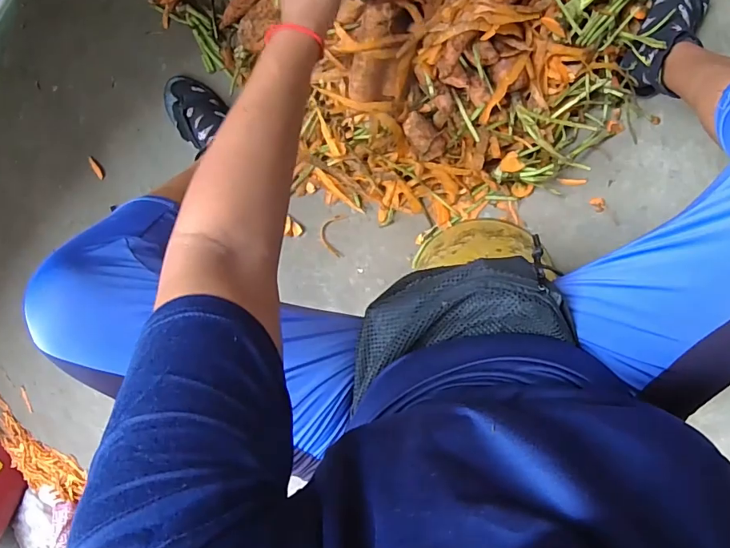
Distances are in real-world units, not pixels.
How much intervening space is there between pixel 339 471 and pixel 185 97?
726mm

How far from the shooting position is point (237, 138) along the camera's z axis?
0.33 meters

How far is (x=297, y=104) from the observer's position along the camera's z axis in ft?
1.20

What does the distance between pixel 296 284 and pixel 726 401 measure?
1.00m

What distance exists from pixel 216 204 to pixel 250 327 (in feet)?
0.31

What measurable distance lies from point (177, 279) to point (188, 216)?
4.9 cm

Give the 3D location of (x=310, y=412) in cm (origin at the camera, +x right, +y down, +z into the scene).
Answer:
(-5.1, 12.1, 42.4)

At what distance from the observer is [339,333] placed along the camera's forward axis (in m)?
0.48

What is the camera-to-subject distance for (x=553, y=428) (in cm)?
23.1

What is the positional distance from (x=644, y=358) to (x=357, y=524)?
0.920ft

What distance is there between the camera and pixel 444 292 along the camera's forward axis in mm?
402

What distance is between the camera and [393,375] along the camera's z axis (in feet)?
1.29

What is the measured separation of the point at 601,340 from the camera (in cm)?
37.8

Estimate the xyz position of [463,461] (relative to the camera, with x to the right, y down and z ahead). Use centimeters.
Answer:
(4.2, 8.5, 20.8)

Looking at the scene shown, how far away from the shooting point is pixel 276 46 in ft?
1.17

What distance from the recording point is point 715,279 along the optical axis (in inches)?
11.20

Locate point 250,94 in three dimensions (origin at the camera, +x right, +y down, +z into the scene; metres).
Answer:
(-0.089, -0.131, 0.345)
